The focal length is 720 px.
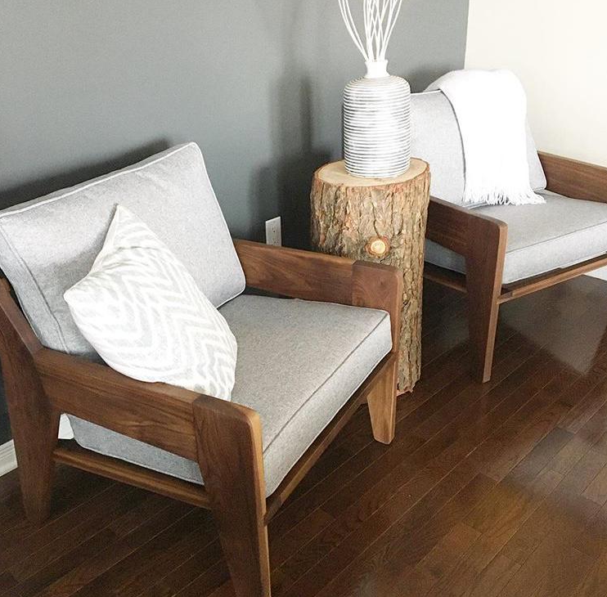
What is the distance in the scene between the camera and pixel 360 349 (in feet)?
5.48

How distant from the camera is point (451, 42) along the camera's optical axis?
9.67 ft

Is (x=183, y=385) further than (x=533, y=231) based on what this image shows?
No

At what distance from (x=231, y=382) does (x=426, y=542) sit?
63 cm

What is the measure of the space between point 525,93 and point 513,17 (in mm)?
298

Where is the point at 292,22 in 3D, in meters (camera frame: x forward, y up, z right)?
(2.28, 0.87, -0.03)

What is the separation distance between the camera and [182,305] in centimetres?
144

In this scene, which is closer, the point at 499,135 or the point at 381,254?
the point at 381,254

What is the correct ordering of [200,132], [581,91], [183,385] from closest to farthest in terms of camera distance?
1. [183,385]
2. [200,132]
3. [581,91]

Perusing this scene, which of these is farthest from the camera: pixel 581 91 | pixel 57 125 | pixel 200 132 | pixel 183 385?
pixel 581 91

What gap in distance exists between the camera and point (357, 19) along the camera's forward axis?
2.50 m

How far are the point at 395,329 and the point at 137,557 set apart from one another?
32.4 inches

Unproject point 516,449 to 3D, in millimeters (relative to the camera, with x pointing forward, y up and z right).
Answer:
(1975, -413, 584)

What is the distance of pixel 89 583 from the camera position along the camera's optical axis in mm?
1592

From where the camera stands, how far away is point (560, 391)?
87.0 inches

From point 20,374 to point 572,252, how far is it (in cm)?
165

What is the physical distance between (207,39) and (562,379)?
1.49m

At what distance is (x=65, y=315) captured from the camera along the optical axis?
4.87 feet

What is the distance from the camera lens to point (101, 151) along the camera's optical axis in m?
1.87

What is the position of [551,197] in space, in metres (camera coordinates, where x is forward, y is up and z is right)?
(2.58, 0.36, 0.89)

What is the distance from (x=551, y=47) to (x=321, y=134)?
101cm

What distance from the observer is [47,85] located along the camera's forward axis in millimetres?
1712

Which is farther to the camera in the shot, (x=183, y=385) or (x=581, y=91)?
(x=581, y=91)
